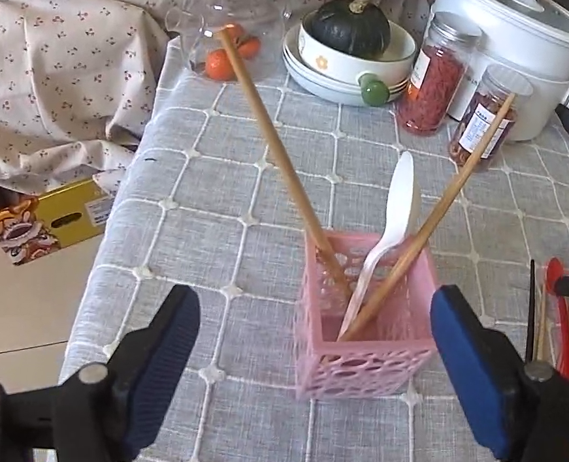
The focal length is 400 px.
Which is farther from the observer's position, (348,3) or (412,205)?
(348,3)

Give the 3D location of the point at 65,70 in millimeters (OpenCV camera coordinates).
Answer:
(-309, -212, 466)

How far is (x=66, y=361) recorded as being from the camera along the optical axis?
26.3 cm

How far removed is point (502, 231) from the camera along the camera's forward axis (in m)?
0.376

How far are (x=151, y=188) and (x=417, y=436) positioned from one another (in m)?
0.302

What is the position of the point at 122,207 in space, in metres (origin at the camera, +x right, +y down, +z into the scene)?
(-0.147, -0.018, 0.344)

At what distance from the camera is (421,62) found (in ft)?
1.304

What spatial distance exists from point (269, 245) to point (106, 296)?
0.140 metres

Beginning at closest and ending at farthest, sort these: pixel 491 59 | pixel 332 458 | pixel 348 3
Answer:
pixel 332 458 → pixel 491 59 → pixel 348 3

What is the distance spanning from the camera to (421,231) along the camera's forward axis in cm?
22.3

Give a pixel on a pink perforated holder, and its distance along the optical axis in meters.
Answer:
(364, 322), 0.239 meters

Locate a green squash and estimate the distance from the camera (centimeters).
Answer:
(351, 41), 42.1 centimeters

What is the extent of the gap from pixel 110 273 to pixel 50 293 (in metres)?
0.404

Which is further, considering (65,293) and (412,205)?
(65,293)

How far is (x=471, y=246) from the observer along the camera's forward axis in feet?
1.180

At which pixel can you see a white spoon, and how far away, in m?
(394, 211), 0.218 m

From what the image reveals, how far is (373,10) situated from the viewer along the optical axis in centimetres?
42.8

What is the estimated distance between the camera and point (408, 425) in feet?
0.824

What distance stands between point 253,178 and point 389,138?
0.566 ft

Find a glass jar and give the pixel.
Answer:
(239, 32)

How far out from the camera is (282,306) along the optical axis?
304 millimetres
